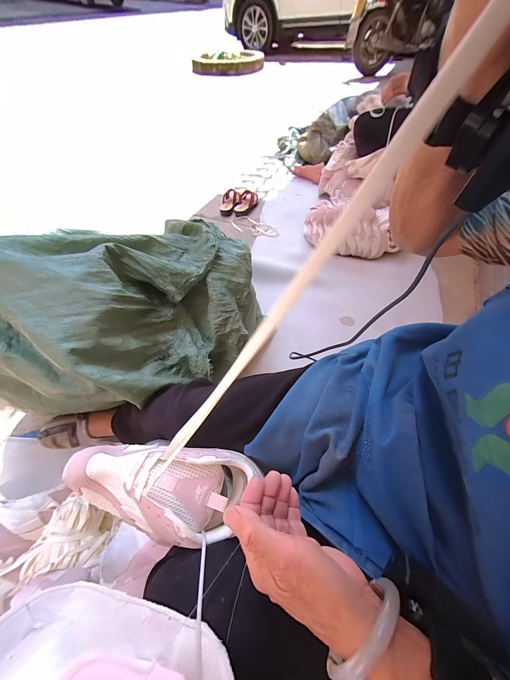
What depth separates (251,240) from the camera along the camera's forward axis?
1.28 metres

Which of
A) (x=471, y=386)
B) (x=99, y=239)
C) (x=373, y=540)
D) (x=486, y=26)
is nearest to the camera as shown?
(x=486, y=26)

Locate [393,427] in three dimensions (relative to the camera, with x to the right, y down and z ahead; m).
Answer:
(0.144, 0.091, 0.261)

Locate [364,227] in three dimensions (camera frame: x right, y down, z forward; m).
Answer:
(0.466, -0.475, 1.077)

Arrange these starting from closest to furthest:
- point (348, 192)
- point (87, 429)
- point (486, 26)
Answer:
point (486, 26) → point (87, 429) → point (348, 192)

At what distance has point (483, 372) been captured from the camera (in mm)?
200

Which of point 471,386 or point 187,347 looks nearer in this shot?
point 471,386

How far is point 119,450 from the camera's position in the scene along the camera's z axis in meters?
0.37

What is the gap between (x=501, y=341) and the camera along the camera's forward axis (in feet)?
0.66

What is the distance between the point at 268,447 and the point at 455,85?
1.124 ft

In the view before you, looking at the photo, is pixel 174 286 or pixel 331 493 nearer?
pixel 331 493

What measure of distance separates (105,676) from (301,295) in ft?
3.17

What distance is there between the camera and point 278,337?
0.92 meters

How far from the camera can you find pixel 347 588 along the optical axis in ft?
0.54

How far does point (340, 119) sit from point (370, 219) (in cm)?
140.8

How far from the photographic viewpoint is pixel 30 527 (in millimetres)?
478

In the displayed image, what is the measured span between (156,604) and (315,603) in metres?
0.17

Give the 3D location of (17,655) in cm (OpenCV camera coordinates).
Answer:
(-20.4, 27.3, 22.1)

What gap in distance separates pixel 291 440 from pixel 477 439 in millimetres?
199

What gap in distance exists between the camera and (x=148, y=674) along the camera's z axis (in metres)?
0.21

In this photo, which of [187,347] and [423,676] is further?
[187,347]

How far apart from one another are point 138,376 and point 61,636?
1.015 ft

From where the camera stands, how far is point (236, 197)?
152.3 centimetres
